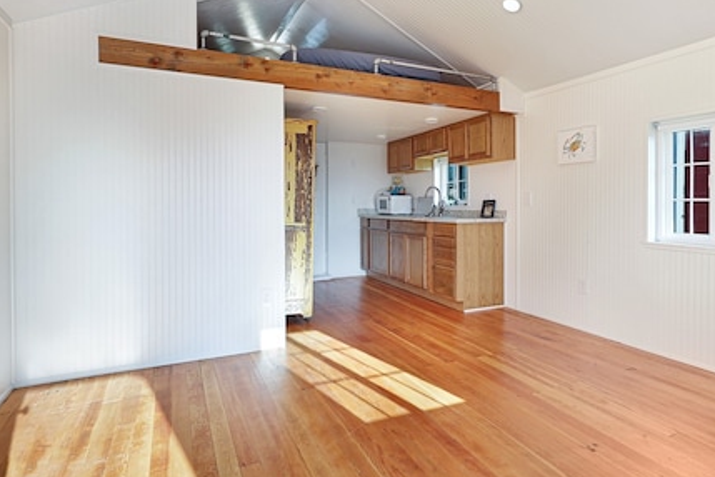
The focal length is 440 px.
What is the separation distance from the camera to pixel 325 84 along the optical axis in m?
3.53

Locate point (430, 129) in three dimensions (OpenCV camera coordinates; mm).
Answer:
(928, -1370, 5369)

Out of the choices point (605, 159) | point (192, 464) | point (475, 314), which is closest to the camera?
point (192, 464)

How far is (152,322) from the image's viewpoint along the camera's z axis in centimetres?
313

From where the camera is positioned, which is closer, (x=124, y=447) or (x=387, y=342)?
(x=124, y=447)

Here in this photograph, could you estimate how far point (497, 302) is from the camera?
455cm

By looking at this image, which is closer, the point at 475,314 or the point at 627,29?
the point at 627,29

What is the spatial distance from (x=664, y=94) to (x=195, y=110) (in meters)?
3.32

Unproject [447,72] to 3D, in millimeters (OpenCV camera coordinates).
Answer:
(892, -1632, 4182)

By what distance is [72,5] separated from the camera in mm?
2764

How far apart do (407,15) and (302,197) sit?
1835 millimetres

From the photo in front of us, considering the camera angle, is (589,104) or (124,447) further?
(589,104)

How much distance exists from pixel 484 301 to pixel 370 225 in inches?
89.2

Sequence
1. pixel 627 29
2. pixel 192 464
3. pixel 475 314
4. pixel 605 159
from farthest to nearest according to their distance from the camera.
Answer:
pixel 475 314 → pixel 605 159 → pixel 627 29 → pixel 192 464

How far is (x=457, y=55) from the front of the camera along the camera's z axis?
158 inches

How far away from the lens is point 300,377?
2887mm

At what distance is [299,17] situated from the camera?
4468 millimetres

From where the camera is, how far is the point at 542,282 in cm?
409

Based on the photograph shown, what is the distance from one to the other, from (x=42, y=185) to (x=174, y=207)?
2.44ft

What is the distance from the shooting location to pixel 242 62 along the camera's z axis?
126 inches

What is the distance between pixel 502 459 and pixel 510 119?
3390 mm

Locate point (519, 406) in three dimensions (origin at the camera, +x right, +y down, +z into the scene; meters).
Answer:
(0.88, 0.90, 2.40)

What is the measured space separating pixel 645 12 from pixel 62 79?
373 centimetres
